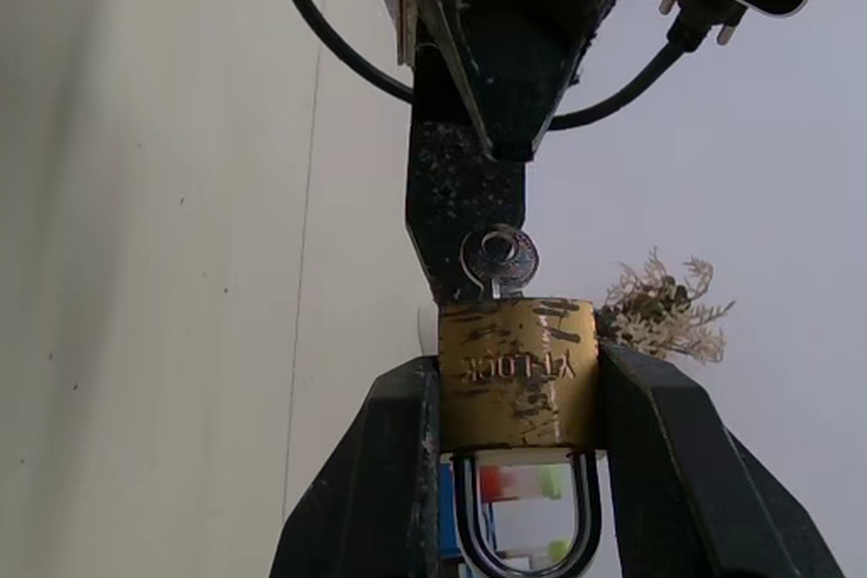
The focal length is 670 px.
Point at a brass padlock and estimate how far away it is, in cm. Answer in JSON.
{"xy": [516, 364], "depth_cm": 9.5}
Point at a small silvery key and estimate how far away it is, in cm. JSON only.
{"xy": [499, 261], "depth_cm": 10.9}
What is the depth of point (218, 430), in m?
0.290
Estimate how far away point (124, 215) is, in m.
0.248
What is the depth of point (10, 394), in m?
0.187
